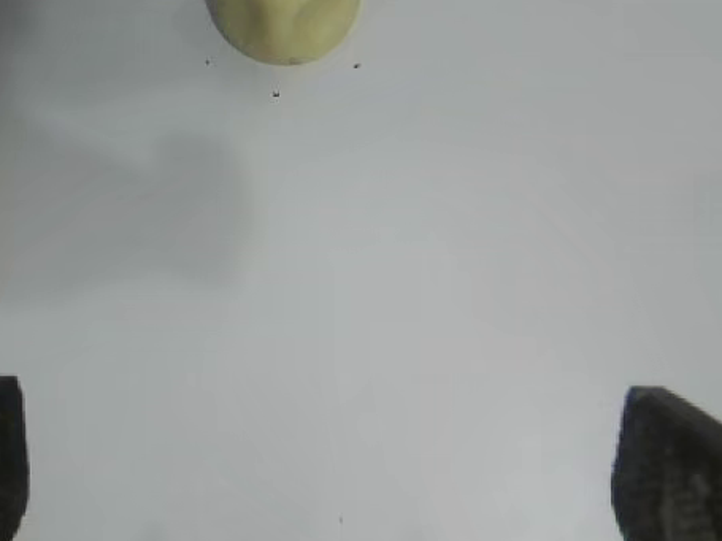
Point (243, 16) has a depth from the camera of 0.33 meters.
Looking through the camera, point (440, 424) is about 0.35 meters away.
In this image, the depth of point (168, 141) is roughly 0.35 meters.
